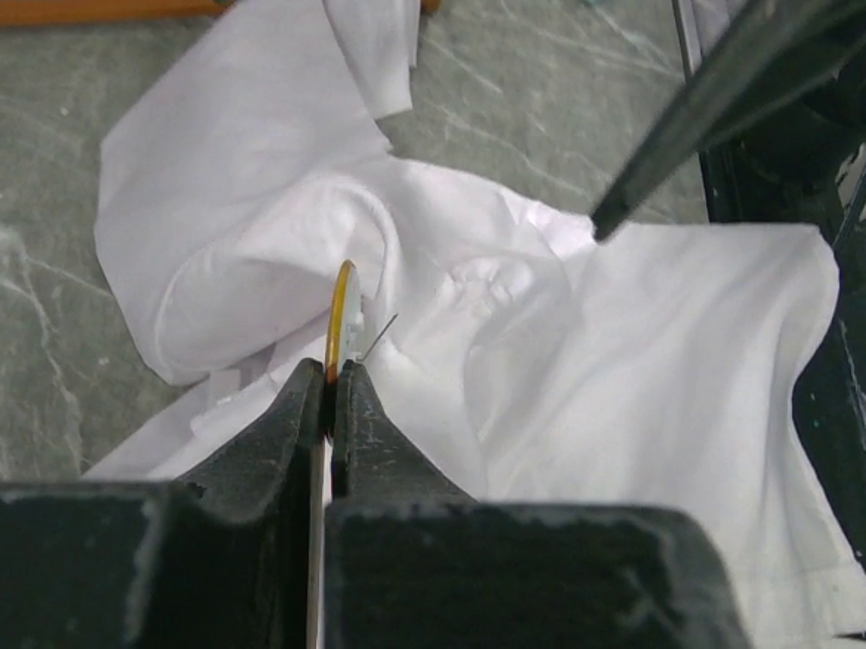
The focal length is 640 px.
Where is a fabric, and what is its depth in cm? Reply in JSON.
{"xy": [582, 364], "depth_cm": 34.1}
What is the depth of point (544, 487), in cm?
31.3
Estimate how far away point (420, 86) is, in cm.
45.8
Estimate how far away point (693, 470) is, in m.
0.307
